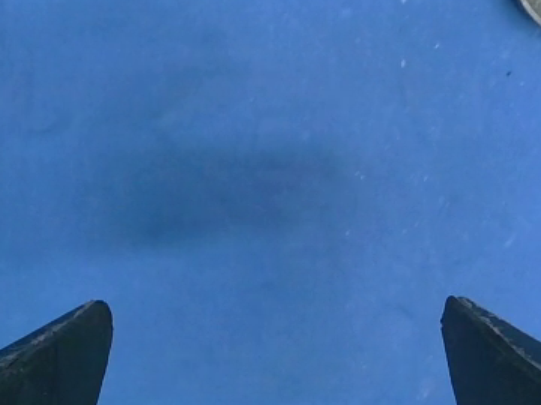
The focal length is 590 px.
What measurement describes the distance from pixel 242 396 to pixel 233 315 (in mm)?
35

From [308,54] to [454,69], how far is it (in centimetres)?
5.2

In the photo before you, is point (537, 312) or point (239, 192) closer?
point (239, 192)

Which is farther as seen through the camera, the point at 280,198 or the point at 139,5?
the point at 280,198

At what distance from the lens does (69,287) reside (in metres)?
0.206

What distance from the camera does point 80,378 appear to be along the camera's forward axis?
0.422ft

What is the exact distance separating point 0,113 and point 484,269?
0.590ft

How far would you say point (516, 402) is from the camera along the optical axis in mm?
96

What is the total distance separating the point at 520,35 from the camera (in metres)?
0.202

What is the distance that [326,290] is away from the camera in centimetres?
21.7

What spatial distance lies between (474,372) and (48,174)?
0.474ft

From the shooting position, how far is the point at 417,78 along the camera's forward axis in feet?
0.661

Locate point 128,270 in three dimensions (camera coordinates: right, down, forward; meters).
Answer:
(-0.049, 0.024, 0.207)

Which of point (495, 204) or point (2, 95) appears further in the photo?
point (495, 204)

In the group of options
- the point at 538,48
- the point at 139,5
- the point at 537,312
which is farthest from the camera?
the point at 537,312

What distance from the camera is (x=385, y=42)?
19.7 cm

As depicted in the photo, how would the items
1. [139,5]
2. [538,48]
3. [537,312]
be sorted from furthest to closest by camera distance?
[537,312] > [538,48] > [139,5]

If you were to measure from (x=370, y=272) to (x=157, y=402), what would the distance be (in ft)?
0.310

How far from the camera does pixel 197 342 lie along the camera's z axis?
0.217m

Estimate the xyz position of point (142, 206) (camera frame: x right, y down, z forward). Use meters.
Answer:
(-0.043, 0.001, 0.201)

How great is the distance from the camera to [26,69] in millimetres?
186

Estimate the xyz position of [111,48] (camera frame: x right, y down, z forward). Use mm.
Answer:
(-49, -48, 187)

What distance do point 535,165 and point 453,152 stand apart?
0.114 ft
